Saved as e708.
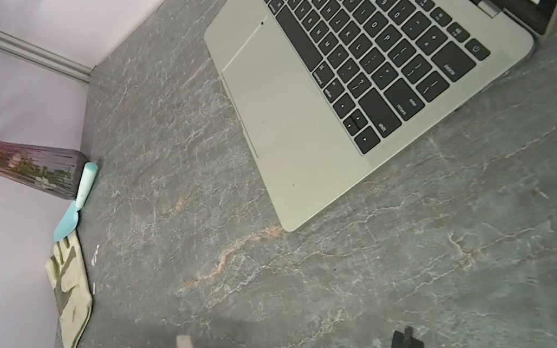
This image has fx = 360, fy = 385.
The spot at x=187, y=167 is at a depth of 0.478m.
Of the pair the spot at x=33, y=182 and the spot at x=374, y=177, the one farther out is the spot at x=33, y=182.
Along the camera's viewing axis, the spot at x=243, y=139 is 0.422m out.
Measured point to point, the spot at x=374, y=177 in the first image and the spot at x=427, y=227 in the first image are 0.052m apart.
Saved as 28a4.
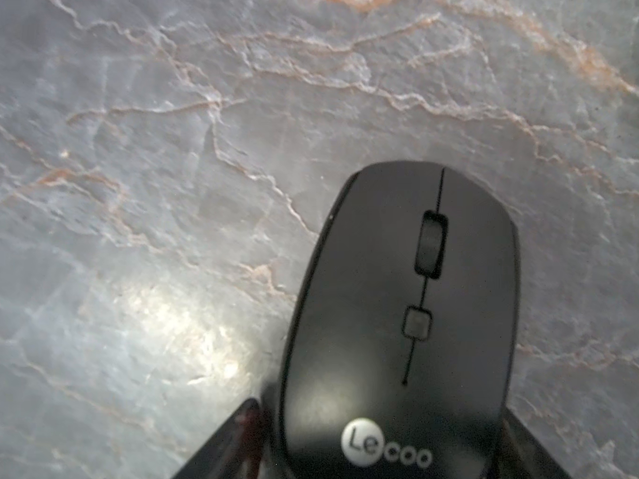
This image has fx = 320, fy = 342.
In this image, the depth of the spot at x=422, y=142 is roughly 0.101m.
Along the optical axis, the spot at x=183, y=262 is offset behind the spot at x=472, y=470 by 0.036m.
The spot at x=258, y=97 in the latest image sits 0.108m from the camera.
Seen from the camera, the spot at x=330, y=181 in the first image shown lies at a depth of 0.333m.
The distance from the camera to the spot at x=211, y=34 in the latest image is 0.111m.
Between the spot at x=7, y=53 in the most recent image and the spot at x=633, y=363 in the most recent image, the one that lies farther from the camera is the spot at x=7, y=53 in the most recent image.
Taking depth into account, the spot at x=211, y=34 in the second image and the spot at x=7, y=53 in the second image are 0.063m apart.
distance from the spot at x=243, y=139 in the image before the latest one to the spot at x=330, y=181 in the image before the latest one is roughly 0.130m
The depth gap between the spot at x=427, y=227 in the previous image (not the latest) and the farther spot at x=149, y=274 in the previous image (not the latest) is 0.197m.
